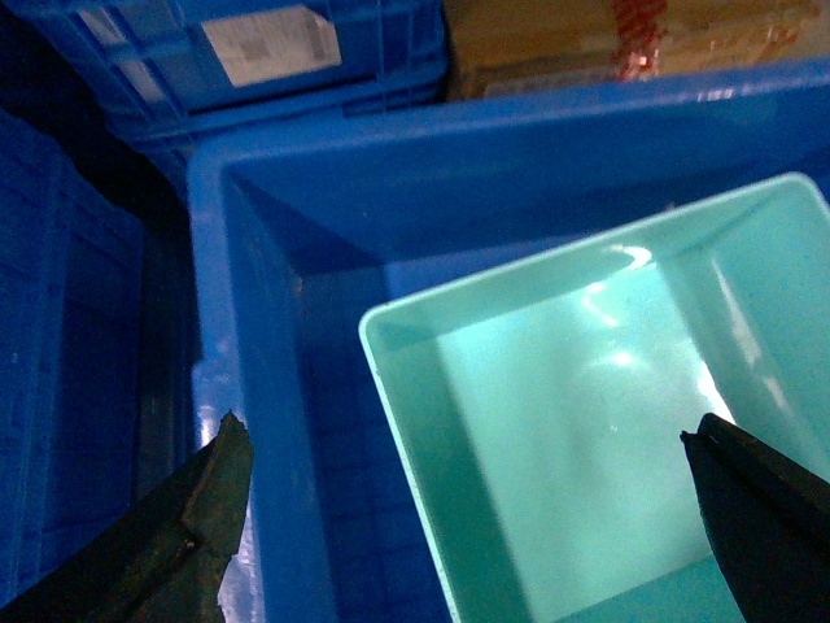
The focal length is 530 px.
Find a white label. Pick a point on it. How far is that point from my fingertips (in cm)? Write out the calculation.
Where the fingertips would meet: pixel (471, 442), depth ≈ 10.0 cm
White label: pixel (270, 43), depth ≈ 40.8 cm
Ahead = object depth - fingertip depth = 40.8 - 10.0 = 30.8 cm
Right of the fingertips ≈ -13.0 cm
Down from the fingertips ≈ -24.1 cm
Distance = sqrt(ahead^2 + right^2 + down^2) = sqrt(30.8^2 + (-13.0)^2 + (-24.1)^2) = 41.2 cm
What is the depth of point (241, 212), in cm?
27.8
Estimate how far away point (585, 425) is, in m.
0.405
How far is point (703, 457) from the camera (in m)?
0.097
